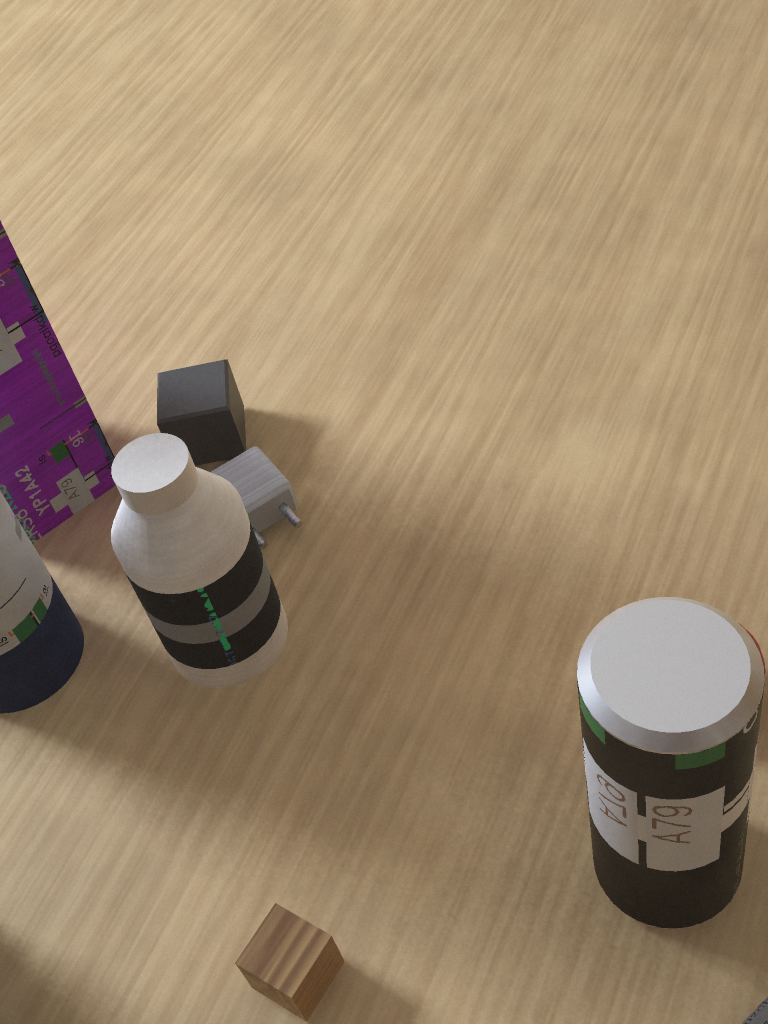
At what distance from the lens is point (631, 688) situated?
0.363 metres

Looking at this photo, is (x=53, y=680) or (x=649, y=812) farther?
(x=53, y=680)

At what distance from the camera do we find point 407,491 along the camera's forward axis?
603mm

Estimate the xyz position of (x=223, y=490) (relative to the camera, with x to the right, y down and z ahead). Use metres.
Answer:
(-0.063, -0.008, 0.500)

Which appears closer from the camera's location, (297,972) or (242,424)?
(297,972)

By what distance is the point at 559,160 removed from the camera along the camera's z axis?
2.458 ft

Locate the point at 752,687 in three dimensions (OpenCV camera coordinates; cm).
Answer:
(10.4, 4.9, 35.8)

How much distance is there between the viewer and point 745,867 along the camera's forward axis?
1.513 ft

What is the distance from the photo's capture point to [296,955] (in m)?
0.442

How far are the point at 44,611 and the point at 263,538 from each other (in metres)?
0.104

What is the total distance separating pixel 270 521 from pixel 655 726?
0.926ft

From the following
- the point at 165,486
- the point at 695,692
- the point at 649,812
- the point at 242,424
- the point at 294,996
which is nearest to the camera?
the point at 695,692

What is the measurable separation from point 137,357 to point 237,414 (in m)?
0.099

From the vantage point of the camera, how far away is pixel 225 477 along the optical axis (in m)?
0.600

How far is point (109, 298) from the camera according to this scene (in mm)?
735

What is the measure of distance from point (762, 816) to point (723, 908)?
0.138 feet

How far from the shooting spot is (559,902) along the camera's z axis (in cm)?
46.4
